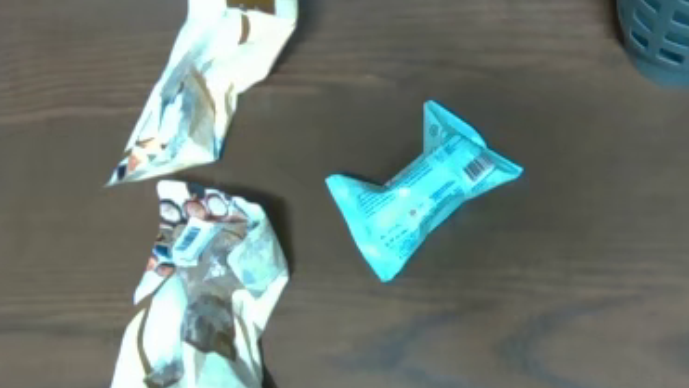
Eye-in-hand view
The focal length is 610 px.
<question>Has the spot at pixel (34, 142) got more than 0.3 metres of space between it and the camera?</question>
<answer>Yes.</answer>
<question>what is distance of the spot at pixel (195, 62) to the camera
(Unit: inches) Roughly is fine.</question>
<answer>Approximately 20 inches.</answer>
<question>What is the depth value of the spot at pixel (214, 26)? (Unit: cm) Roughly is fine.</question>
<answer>Somewhere near 50 centimetres.</answer>
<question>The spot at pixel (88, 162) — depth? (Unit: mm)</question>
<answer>Close to 533 millimetres.</answer>
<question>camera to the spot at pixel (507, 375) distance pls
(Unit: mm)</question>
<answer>397 millimetres.</answer>
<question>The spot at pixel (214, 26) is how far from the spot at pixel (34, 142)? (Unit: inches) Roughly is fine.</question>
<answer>I get 8 inches.</answer>
